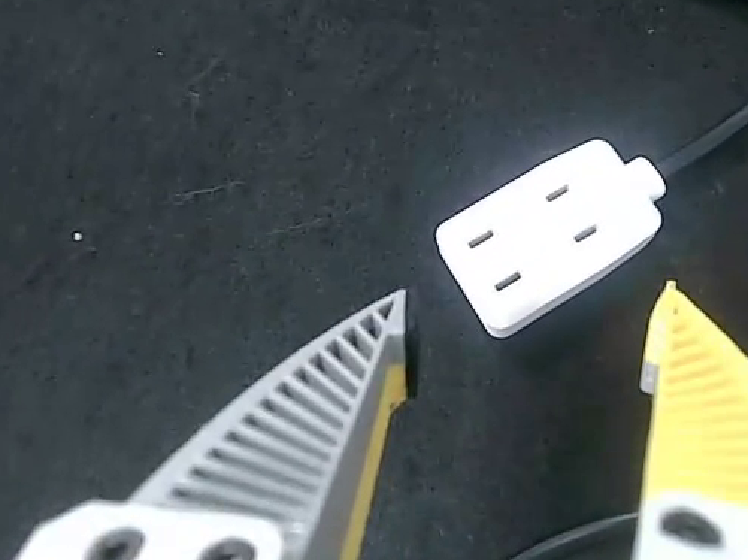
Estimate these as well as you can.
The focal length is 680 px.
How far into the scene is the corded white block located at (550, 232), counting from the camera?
It's roughly 16.0 centimeters from the lens.
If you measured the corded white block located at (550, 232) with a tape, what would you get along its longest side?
5.6 centimeters, roughly.
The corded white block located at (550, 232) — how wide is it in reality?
It measures about 3.1 centimeters.
